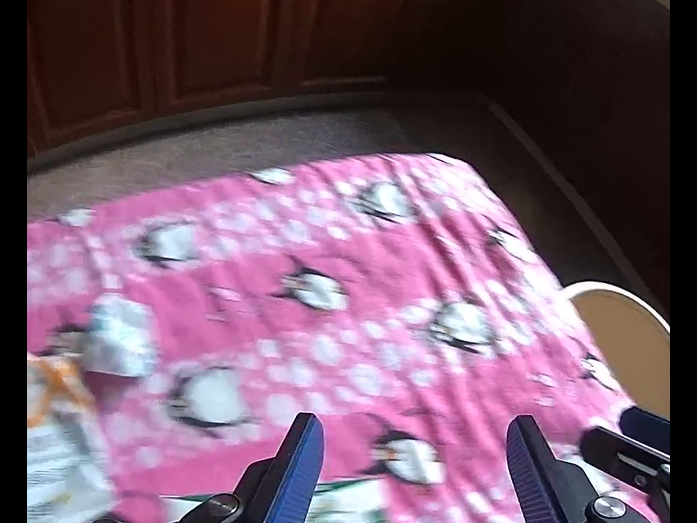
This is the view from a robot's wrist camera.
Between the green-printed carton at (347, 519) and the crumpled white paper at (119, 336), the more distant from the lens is the crumpled white paper.
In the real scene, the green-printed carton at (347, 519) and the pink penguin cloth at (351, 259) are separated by 20.2 centimeters, point to point.
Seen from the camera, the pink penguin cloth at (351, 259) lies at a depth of 34.2 centimeters.
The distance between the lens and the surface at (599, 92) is 108.6 centimeters.
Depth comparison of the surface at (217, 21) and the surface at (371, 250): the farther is the surface at (217, 21).
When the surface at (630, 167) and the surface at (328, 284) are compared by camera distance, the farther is the surface at (630, 167).
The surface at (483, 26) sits 129.4 centimeters from the camera.
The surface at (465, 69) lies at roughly 144.4 centimeters from the camera.
